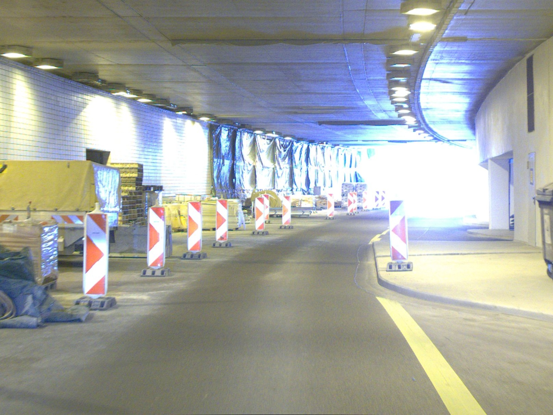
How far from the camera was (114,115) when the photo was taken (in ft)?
117

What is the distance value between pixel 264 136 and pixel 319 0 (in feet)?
147

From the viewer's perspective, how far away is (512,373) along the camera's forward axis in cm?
988

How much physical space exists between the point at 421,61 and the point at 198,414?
19.6 meters

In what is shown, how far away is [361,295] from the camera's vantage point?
17.0 meters

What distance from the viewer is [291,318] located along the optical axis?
13953mm

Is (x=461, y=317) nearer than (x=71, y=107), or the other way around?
(x=461, y=317)

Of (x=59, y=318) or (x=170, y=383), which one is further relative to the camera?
(x=59, y=318)

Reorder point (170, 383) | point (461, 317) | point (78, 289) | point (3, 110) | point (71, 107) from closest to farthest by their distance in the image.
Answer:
1. point (170, 383)
2. point (461, 317)
3. point (78, 289)
4. point (3, 110)
5. point (71, 107)

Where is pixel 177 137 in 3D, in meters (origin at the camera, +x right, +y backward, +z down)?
(-3.74, -44.92, -2.62)

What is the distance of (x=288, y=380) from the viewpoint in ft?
31.2

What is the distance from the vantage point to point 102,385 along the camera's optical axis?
29.9 ft

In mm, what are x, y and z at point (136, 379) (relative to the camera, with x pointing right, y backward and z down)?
(-1110, -9394, 1355)

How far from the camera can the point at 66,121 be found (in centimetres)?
3081

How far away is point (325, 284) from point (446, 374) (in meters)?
9.17

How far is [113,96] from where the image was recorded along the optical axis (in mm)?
35858

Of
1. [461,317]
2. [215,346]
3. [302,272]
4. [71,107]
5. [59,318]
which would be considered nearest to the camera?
[215,346]

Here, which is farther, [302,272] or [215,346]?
[302,272]

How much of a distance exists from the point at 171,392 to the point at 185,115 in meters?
37.9

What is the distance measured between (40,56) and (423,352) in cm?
1614

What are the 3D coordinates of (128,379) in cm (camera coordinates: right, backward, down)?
(-118, -940, 136)

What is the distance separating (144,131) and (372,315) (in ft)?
86.4

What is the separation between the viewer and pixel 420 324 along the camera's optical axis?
1344 centimetres
